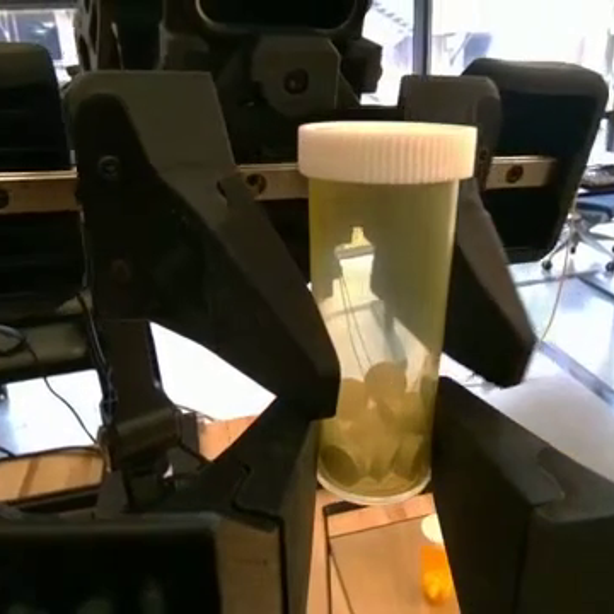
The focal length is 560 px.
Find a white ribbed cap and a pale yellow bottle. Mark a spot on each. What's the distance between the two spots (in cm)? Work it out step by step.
White ribbed cap: at (355, 152), depth ~ 7.6 cm
Pale yellow bottle: at (386, 169), depth ~ 7.5 cm
Offset in the image plane ~ 0.5 cm
Depth offset = 7.6 - 7.5 = 0.1 cm
Straight-line distance = sqrt(offset in the image plane**2 + depth offset**2) = sqrt(0.5**2 + 0.1**2) = 0.5 cm
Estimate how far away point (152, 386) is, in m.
0.588
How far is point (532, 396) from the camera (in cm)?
234.5
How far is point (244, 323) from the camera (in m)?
0.101
